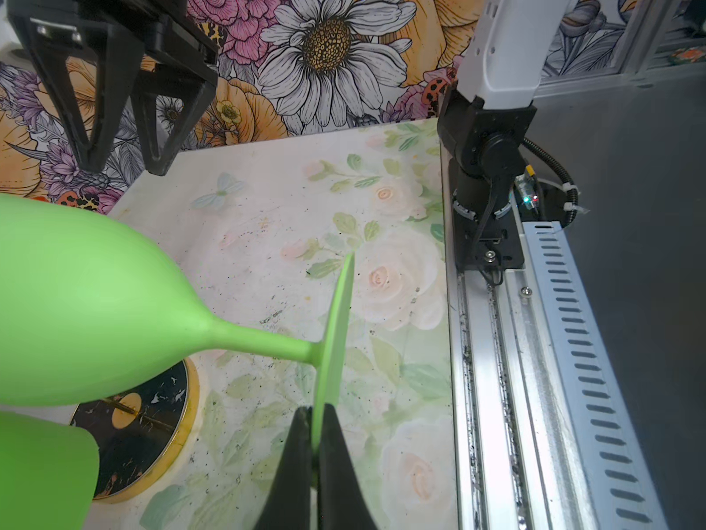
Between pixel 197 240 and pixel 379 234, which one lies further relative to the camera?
pixel 197 240

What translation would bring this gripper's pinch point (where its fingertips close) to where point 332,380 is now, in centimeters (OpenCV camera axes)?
(0.6, -1.4, 0.0)

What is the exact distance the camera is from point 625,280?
344 millimetres

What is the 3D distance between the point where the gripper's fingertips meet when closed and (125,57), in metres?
0.20

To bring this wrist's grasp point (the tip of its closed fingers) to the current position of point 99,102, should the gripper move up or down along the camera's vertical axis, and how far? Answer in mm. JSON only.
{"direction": "up", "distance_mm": 134}

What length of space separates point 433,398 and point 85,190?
791mm

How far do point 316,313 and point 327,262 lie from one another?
7.7cm

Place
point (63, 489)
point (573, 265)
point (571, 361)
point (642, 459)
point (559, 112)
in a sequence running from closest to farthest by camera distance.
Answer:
point (63, 489), point (642, 459), point (571, 361), point (573, 265), point (559, 112)

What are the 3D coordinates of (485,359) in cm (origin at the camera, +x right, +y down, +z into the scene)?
(12.8, 8.7, 31.8)

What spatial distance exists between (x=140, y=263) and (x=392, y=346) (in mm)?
282

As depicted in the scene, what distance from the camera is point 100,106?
0.489 feet

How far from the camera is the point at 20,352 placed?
7.6 cm

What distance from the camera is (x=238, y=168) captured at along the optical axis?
61.5 centimetres

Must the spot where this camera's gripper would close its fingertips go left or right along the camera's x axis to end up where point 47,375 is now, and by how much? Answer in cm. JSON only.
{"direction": "left", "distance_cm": 7.9}

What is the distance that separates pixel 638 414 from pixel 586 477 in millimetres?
68

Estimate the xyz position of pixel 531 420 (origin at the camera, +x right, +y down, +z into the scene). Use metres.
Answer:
(0.151, 0.125, 0.284)

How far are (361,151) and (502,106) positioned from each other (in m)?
0.30

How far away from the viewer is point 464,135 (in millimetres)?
316

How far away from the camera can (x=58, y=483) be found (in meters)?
0.14

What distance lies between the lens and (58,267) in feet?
0.27

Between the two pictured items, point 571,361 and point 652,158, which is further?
point 652,158

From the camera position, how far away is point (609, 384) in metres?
0.29

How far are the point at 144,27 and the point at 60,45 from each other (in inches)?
1.76

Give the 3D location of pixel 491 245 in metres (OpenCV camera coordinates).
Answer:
(0.159, -0.023, 0.375)

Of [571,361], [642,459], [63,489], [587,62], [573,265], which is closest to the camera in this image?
[63,489]

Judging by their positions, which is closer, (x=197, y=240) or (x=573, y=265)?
(x=573, y=265)

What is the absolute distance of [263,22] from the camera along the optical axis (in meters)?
0.55
